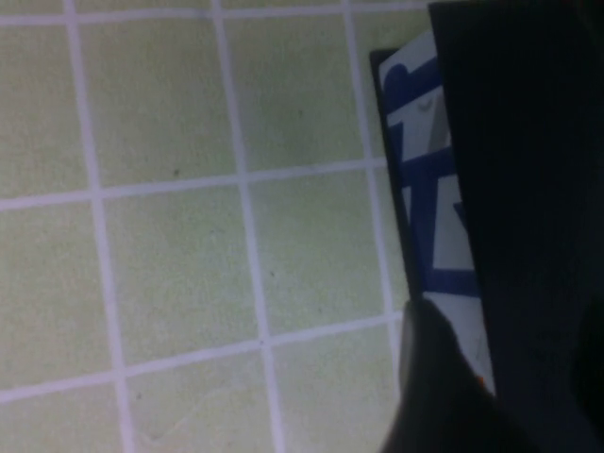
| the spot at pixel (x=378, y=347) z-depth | 17.1 centimetres |
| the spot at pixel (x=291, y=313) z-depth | 16.4 centimetres |
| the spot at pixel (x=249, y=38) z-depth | 16.7 centimetres |
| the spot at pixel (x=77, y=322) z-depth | 14.8 centimetres |
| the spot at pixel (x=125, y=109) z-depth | 15.5 centimetres |
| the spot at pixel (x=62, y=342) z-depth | 14.7 centimetres |
